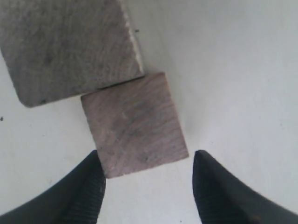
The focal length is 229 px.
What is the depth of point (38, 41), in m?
0.09
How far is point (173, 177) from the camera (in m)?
0.15
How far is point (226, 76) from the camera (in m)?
0.14
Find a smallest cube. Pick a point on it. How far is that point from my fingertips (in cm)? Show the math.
Where the fingertips would meet: pixel (151, 168), depth: about 12.0 cm
Smallest cube: pixel (135, 126), depth: about 9.8 cm
Forward = object depth - fingertip depth = 9.8 - 12.0 = -2.2 cm
Right of the fingertips: about -0.7 cm
Down from the fingertips: about -2.4 cm
Total distance = sqrt(forward^2 + right^2 + down^2) = sqrt((-2.2)^2 + (-0.7)^2 + (-2.4)^2) = 3.3 cm
